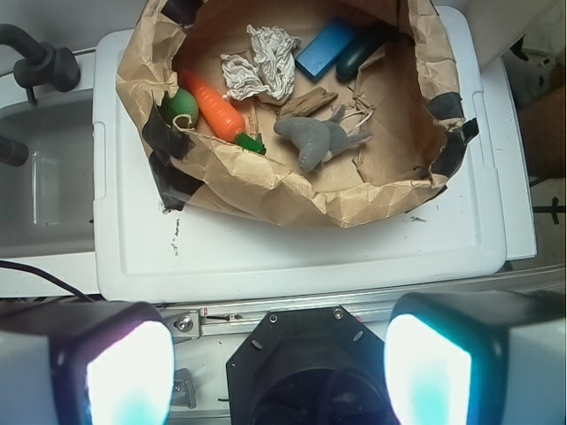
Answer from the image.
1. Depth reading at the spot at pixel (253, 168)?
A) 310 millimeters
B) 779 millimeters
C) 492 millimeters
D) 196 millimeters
D
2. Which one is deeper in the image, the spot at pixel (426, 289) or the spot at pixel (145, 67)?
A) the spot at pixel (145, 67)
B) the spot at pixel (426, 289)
B
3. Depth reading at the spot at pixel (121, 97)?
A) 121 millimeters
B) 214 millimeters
B
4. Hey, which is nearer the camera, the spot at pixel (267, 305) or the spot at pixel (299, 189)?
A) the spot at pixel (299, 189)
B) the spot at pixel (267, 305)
A
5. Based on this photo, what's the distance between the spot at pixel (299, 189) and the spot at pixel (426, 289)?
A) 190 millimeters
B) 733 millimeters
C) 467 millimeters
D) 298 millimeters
A
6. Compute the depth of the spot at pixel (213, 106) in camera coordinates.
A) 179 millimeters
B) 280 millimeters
B
